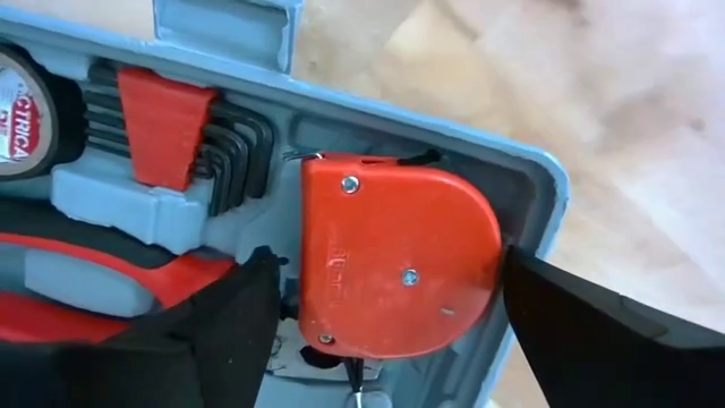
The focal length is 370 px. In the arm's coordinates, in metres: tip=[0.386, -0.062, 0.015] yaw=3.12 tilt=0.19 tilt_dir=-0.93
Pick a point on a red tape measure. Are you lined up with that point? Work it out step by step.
Red tape measure: pixel (395, 261)
Going straight down, the gripper lands at: (397, 267)
Error right in the image ≈ 0.000 m
Error up in the image ≈ 0.006 m
Image right, in the arm's axes = (cos(yaw), sin(yaw)) = (cos(3.12), sin(3.12)) = (-1.000, 0.022)
Image up, in the arm's axes = (-sin(yaw), cos(yaw)) = (-0.022, -1.000)
Move = error right × image right + error up × image up = 0.000 × (-1.000, 0.022) + 0.006 × (-0.022, -1.000) = (0.000, -0.006) m
New position = tip + move = (0.386, -0.062) + (0.000, -0.006) = (0.386, -0.068) m
Length of the move = √(0.000² + (-0.006)²) = 0.006 m
Lined up (within 0.02 m)? 0.006 < 0.02, so yes
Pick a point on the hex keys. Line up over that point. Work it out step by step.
Hex keys: pixel (215, 143)
Going straight down, the gripper lands at: (397, 267)
Error right in the image ≈ -0.054 m
Error up in the image ≈ 0.037 m
Image right, in the arm's axes = (cos(yaw), sin(yaw)) = (cos(3.12), sin(3.12)) = (-1.000, 0.022)
Image up, in the arm's axes = (-sin(yaw), cos(yaw)) = (-0.022, -1.000)
Move = error right × image right + error up × image up = -0.054 × (-1.000, 0.022) + 0.037 × (-0.022, -1.000) = (0.053, -0.038) m
New position = tip + move = (0.386, -0.062) + (0.053, -0.038) = (0.439, -0.100) m
Length of the move = √(0.053² + (-0.038)²) = 0.065 m
Lined up already (within 0.02 m)? 0.065 ≥ 0.02, so no
